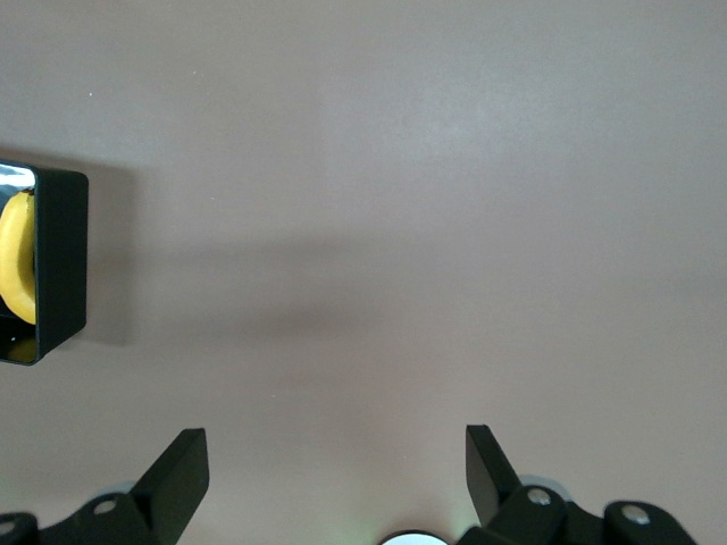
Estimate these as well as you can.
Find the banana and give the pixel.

(14, 260)

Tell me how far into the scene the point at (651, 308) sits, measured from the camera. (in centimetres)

58.4

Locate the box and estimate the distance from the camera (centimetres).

(64, 267), 54.8cm

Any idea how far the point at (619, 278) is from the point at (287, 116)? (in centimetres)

48.0

